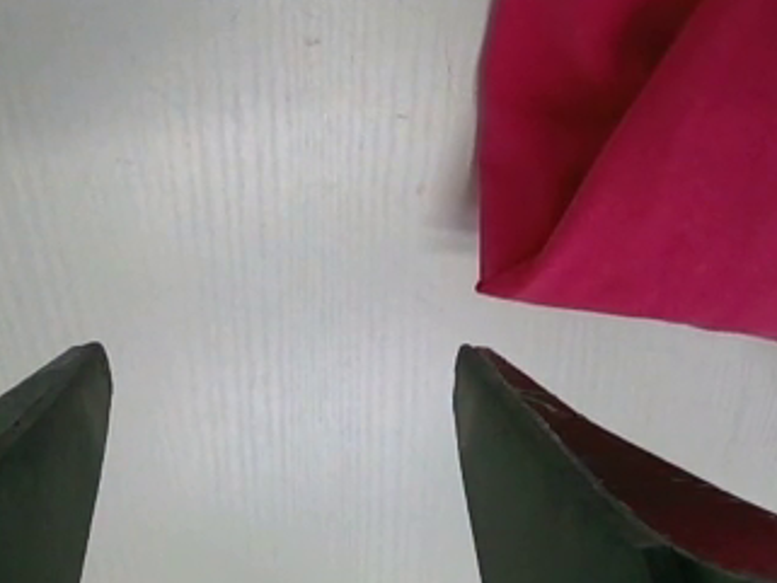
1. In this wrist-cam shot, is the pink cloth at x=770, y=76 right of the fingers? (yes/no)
Yes
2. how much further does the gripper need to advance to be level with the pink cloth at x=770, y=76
The pink cloth at x=770, y=76 is 0.104 m ahead.
